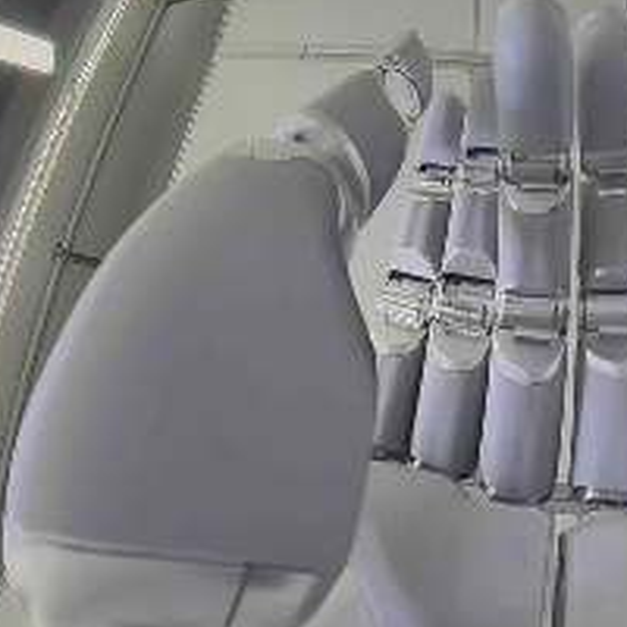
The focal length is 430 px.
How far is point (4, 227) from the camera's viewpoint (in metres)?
1.29

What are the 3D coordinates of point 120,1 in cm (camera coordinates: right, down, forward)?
(-77.5, -94.6, 138.0)

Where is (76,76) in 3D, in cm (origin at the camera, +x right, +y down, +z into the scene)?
(-89.2, -66.7, 133.7)

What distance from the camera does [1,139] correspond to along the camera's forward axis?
1416 millimetres

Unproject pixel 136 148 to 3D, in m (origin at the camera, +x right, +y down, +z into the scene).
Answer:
(-0.715, -0.506, 1.564)

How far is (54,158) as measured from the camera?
1.38 m

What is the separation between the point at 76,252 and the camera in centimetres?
164.2

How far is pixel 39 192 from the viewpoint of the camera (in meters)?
1.35

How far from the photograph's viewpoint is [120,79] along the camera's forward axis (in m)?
1.65

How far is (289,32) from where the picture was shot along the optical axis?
1.23m

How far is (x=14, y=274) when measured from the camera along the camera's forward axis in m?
1.36

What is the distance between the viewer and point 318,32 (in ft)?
3.92
